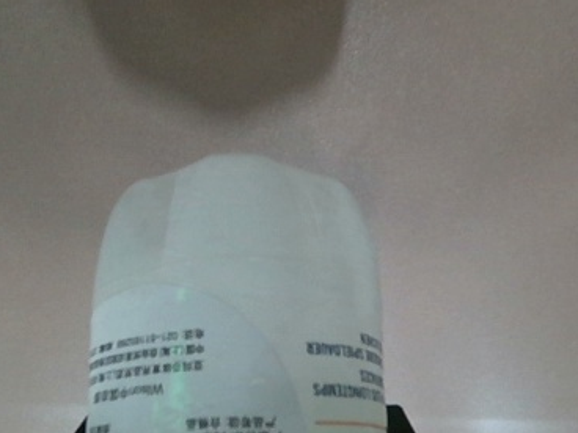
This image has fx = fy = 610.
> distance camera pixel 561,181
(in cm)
23.0 centimetres
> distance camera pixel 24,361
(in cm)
35.9 centimetres
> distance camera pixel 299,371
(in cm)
11.4 centimetres
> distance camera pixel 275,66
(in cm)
18.6 centimetres
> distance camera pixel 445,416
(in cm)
44.4 centimetres
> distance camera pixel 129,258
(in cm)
13.0 centimetres
